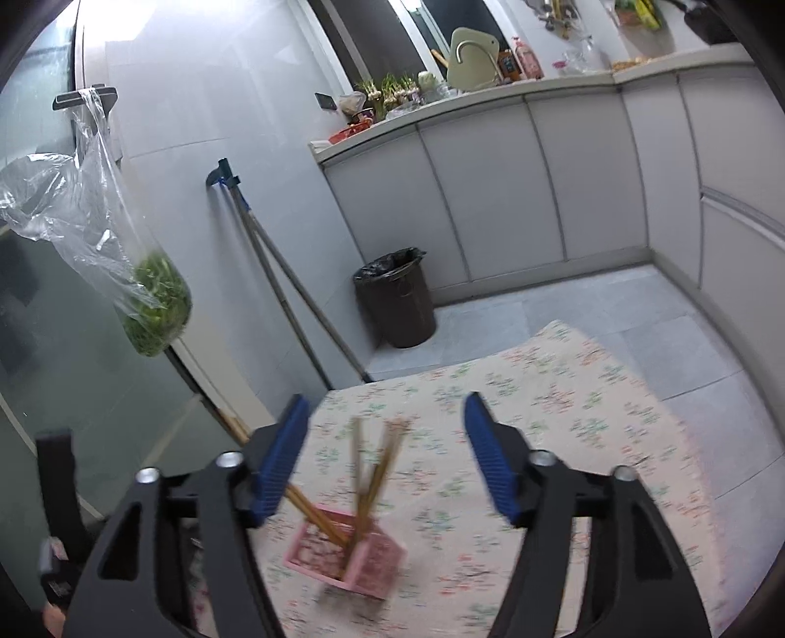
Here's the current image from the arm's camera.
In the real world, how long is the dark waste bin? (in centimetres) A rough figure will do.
37 centimeters

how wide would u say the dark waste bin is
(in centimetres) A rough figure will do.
23 centimeters

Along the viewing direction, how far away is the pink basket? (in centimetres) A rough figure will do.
21 centimeters

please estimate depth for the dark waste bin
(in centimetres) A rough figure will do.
100 centimeters

